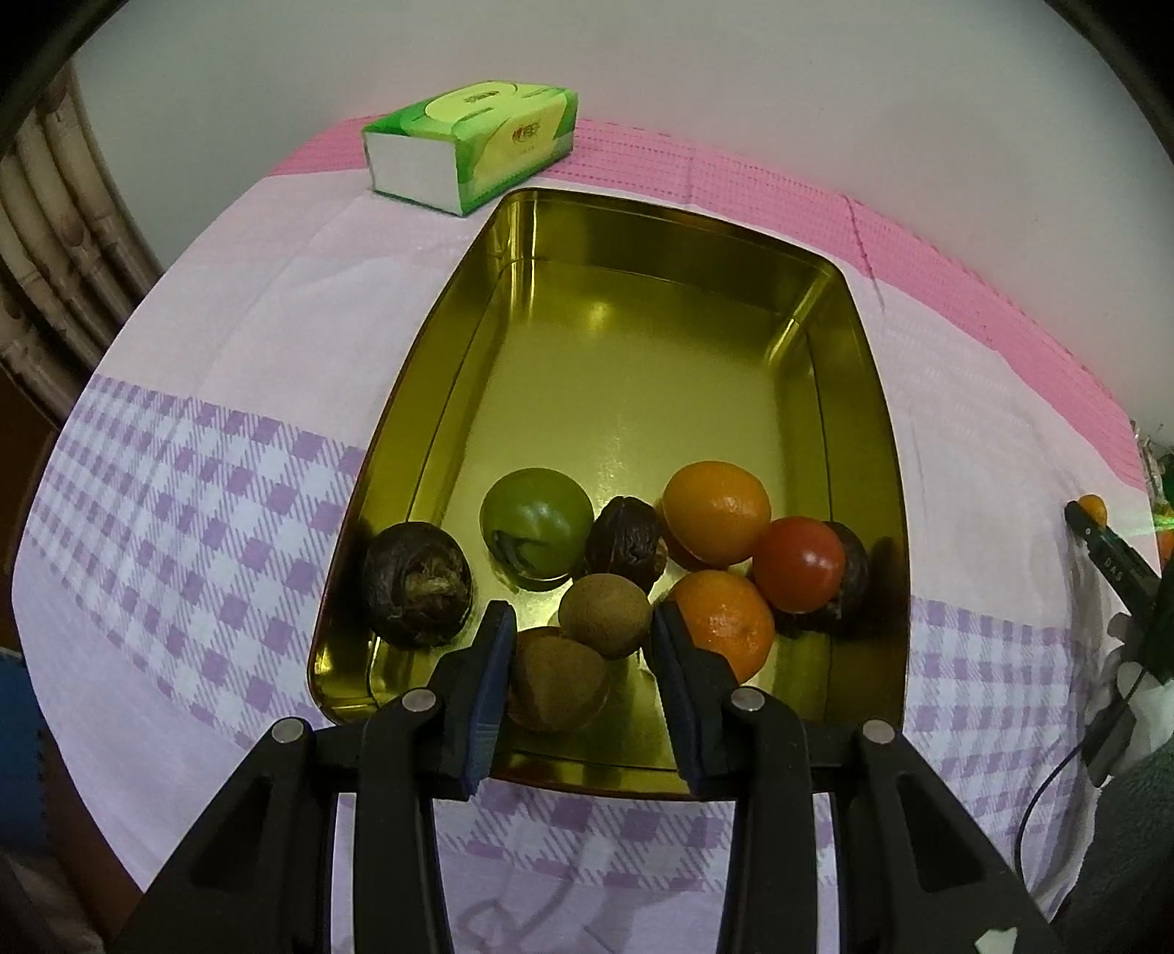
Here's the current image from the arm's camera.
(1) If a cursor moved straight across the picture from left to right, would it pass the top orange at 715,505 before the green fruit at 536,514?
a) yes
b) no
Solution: b
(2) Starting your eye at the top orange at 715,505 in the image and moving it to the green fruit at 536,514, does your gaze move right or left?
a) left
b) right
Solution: a
